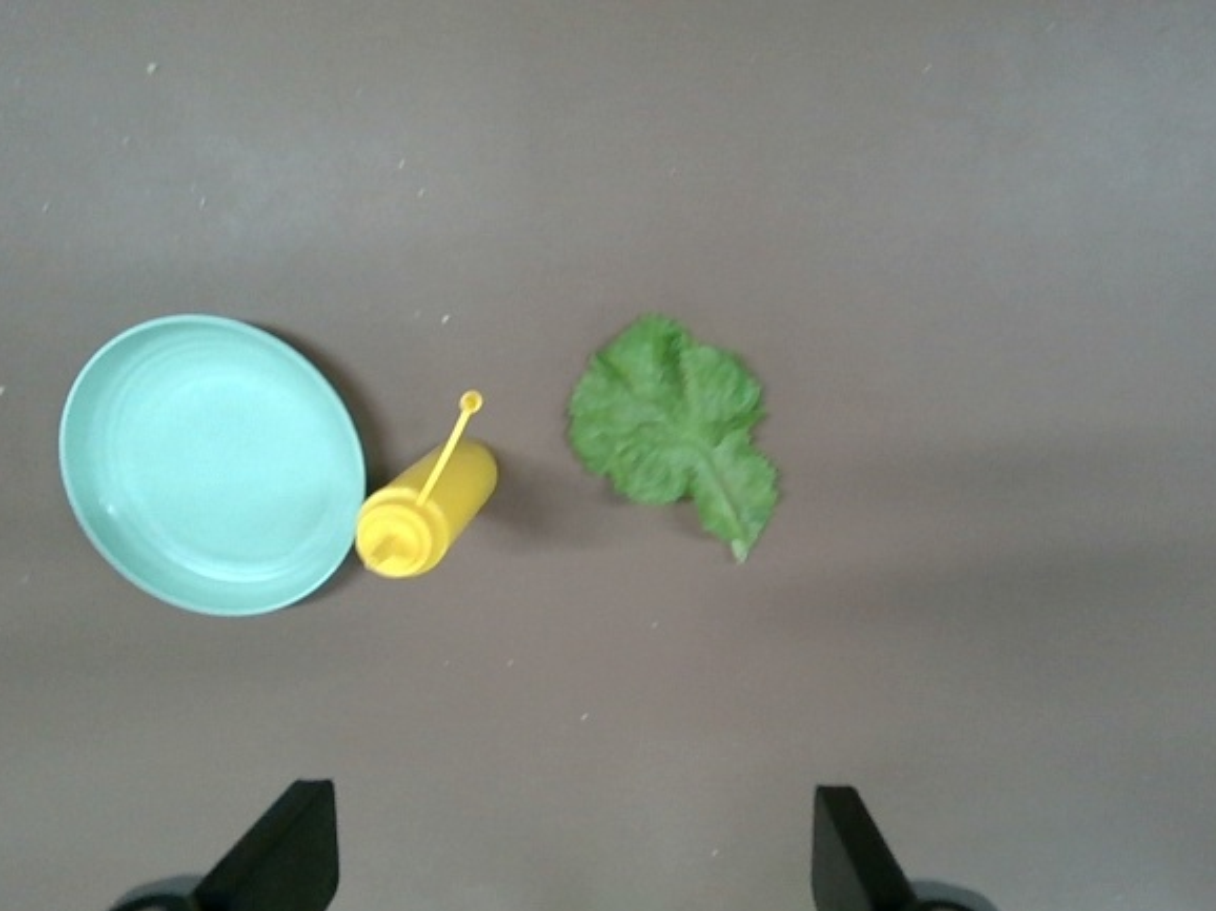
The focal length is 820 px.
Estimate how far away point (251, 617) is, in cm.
57.8
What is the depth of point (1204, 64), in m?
0.47
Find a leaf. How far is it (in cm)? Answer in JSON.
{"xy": [665, 405], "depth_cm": 51.9}
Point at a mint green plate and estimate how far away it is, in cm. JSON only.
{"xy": [213, 461], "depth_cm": 54.2}
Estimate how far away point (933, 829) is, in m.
0.61
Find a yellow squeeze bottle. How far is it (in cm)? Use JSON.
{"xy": [413, 516], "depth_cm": 39.5}
